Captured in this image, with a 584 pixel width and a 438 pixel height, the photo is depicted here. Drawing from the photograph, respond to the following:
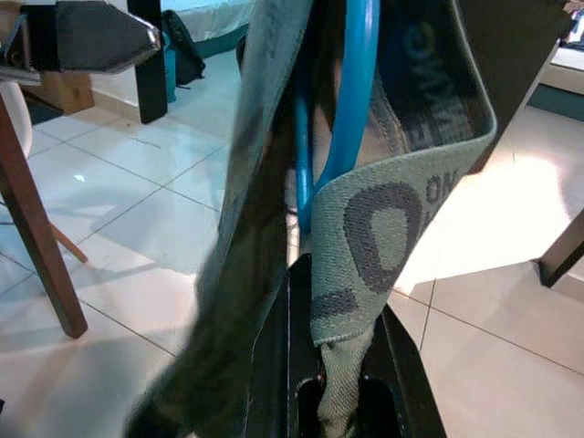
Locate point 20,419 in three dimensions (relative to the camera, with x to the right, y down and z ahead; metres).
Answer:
(-0.570, 0.441, 0.772)

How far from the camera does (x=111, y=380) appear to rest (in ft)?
2.772

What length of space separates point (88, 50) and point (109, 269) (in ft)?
3.378

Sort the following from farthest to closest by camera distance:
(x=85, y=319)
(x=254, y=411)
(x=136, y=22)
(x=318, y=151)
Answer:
(x=85, y=319), (x=136, y=22), (x=318, y=151), (x=254, y=411)

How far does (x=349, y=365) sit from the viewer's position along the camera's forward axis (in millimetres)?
66

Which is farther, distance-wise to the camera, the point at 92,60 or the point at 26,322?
the point at 26,322

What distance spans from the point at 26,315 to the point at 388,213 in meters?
1.134

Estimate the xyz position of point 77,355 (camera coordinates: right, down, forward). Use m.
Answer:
(-0.510, 0.346, 0.868)

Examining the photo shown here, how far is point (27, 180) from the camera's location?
0.689 m

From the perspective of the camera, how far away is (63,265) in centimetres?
80.5

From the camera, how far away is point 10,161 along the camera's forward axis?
2.120 ft

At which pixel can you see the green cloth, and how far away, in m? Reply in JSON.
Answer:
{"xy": [383, 229], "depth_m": 0.067}

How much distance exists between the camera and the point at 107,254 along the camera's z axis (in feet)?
3.676

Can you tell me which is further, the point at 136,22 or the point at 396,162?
the point at 136,22

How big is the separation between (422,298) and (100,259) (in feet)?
3.241

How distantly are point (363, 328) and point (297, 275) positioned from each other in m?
0.018

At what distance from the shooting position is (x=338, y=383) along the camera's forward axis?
65 millimetres

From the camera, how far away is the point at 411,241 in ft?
0.233
